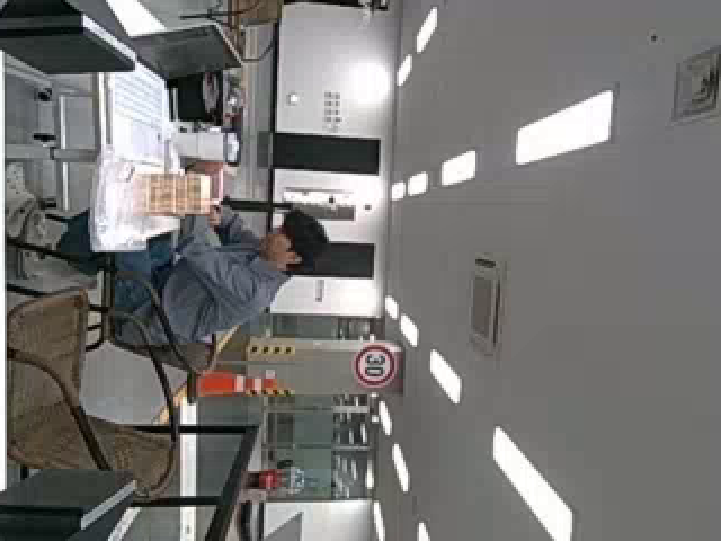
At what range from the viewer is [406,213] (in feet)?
25.38

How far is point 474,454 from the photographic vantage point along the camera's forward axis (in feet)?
15.29

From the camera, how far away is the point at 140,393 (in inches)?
137.35

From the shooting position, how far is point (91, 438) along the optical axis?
1.20m

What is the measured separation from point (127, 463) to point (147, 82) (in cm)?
108.0

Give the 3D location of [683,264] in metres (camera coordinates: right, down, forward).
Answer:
(1.401, -0.024, 2.042)

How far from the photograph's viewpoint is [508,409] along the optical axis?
3.90m

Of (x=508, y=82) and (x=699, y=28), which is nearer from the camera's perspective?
(x=699, y=28)

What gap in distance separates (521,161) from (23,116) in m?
3.12

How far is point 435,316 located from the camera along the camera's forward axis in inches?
238.20

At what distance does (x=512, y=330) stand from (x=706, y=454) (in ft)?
6.49

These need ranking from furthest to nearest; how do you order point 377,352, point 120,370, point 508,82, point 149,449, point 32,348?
point 377,352
point 508,82
point 120,370
point 149,449
point 32,348

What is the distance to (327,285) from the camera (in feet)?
28.19

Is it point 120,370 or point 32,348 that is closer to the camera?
point 32,348

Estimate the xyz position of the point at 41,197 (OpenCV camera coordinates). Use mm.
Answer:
(-1349, -311, 2122)

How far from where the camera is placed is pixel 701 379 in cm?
193.3

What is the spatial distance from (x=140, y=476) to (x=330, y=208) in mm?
6897

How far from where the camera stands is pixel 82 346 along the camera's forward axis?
161.7 cm

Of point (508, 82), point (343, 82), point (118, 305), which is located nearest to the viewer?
point (118, 305)

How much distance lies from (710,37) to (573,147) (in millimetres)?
1068

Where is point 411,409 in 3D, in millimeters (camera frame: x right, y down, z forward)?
(766, 2072, 7291)

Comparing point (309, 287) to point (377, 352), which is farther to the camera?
point (309, 287)

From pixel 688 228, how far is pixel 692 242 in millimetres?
63
